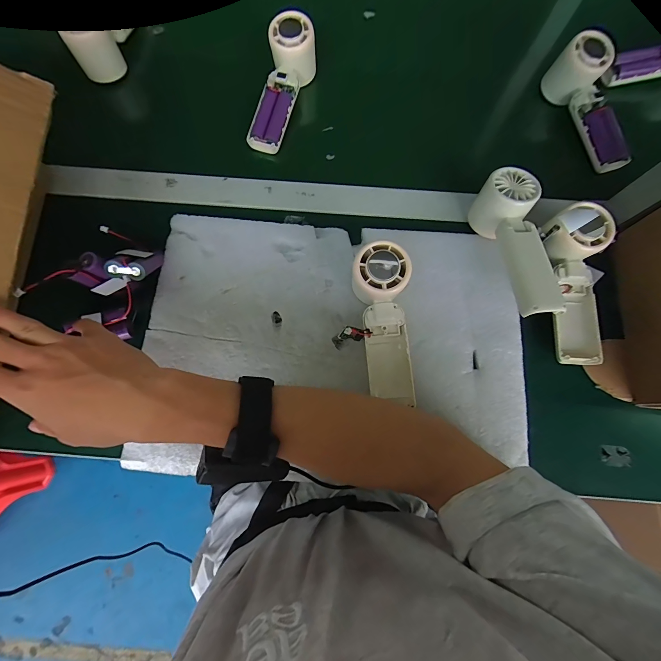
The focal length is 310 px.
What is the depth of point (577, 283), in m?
0.31
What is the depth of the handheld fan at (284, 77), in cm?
40.2
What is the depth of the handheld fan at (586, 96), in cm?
39.7
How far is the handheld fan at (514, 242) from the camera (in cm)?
32.5
